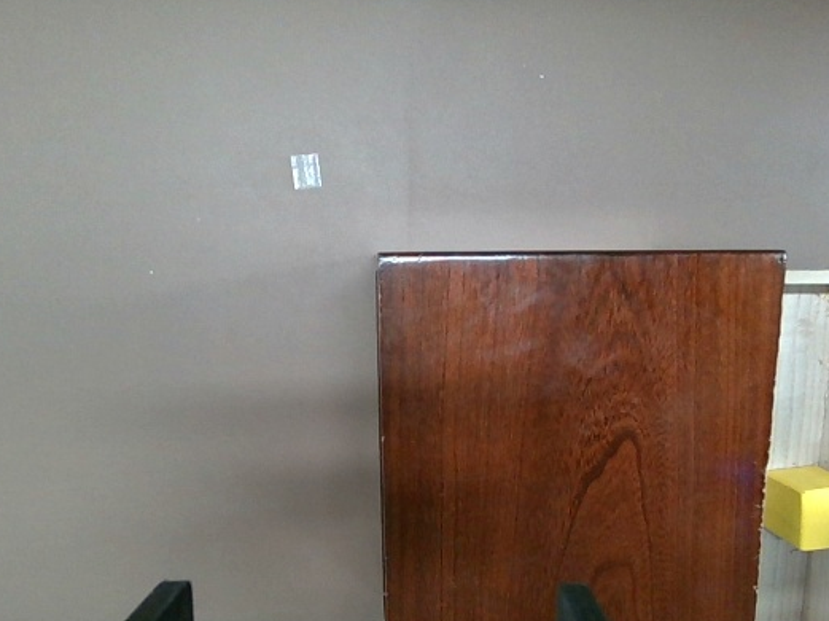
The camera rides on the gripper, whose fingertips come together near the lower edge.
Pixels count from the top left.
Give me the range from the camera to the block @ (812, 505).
About 46.5 cm
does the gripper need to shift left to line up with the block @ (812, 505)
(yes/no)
No
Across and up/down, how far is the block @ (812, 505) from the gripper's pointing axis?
Right by 31.2 cm, then down by 7.1 cm
